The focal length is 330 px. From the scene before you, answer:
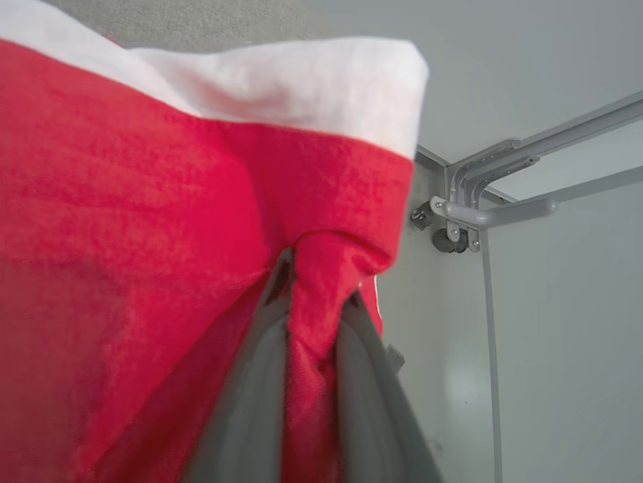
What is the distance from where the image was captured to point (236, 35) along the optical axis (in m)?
0.203

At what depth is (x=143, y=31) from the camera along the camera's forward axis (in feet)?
0.542

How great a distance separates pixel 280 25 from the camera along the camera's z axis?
0.232 m

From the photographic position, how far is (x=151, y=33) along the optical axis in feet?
0.548
